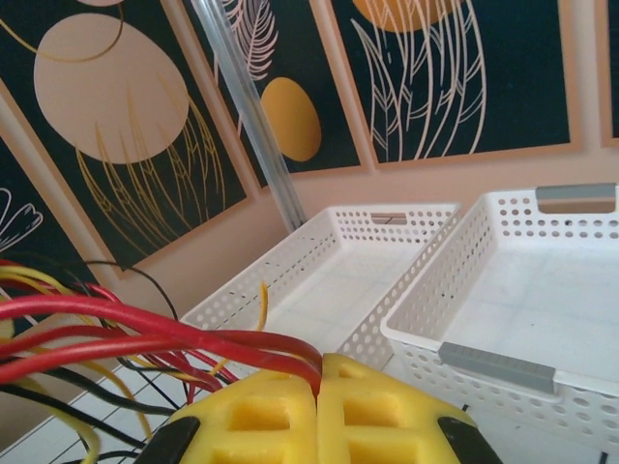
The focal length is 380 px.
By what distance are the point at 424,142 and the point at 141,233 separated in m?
0.532

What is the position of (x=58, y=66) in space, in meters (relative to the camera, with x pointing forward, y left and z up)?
(0.610, 0.405, 0.274)

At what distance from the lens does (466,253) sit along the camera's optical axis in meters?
0.471

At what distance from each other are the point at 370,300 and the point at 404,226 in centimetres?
13.6

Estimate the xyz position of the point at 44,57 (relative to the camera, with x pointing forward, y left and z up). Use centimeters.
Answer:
(59.6, 41.7, 28.2)

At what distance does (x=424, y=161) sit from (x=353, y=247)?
7.53 inches

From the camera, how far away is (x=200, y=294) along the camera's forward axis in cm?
79.1

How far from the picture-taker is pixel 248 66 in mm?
809

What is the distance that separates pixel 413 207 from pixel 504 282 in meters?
0.167

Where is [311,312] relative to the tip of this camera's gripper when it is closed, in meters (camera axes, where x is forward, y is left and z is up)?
(0.464, -0.002, -0.077)

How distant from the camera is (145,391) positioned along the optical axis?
53.3cm

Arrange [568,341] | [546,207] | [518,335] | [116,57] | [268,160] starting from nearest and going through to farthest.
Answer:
[568,341] → [518,335] → [546,207] → [116,57] → [268,160]

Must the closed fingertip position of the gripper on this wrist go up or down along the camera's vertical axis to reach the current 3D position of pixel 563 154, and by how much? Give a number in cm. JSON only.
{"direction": "up", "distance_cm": 14.3}

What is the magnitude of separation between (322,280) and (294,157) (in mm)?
347

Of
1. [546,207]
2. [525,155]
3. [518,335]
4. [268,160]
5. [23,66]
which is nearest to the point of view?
[518,335]

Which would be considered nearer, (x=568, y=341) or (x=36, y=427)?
(x=568, y=341)

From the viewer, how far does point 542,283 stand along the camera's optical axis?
43.8 centimetres

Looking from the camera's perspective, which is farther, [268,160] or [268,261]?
[268,160]

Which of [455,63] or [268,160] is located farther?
[268,160]

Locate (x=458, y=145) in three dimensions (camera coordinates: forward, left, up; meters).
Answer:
(0.593, -0.233, 0.141)

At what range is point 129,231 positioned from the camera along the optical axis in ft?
2.286

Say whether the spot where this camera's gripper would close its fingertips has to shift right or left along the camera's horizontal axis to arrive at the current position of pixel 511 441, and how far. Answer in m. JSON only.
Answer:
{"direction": "right", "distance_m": 0.159}

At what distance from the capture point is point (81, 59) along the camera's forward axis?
632 millimetres

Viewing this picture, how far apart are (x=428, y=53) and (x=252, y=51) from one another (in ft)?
1.254

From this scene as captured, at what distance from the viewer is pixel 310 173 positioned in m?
0.853

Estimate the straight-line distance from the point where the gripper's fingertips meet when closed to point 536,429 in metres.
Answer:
0.300

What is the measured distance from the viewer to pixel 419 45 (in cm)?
55.5
